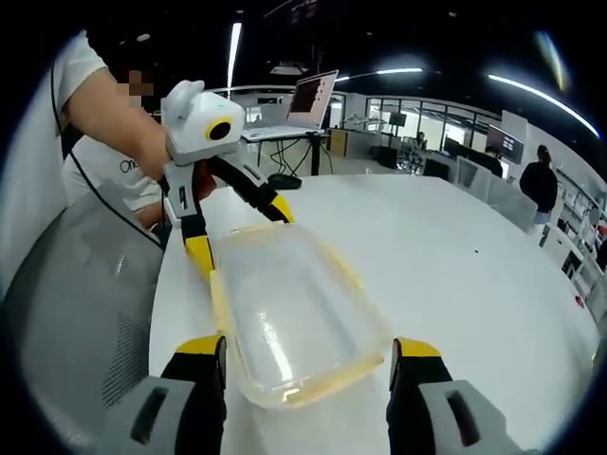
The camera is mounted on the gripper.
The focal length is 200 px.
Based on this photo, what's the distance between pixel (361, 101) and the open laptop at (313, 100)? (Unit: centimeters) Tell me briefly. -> Estimated: 621.6 cm.
